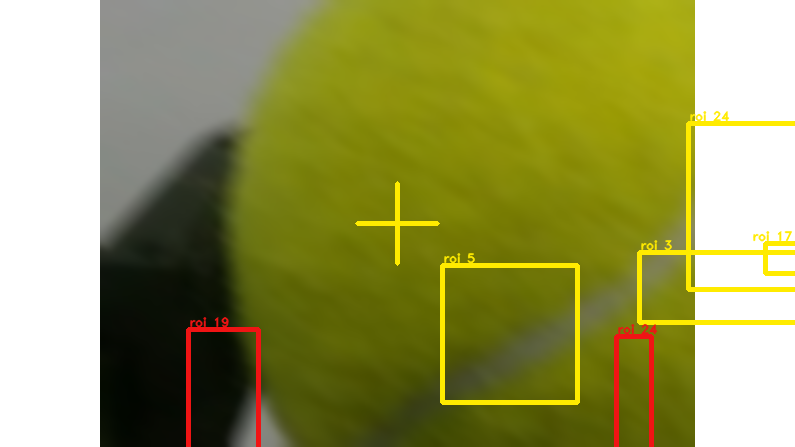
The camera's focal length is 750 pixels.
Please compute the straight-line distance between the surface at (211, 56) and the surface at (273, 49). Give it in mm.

17 mm

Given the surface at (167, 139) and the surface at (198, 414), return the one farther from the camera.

It's the surface at (167, 139).

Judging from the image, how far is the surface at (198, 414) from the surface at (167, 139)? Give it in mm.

Just about 132 mm.

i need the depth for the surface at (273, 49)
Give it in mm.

Depth: 213 mm.

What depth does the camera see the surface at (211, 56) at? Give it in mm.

It's about 209 mm away.

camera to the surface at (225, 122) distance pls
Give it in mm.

Depth: 203 mm.

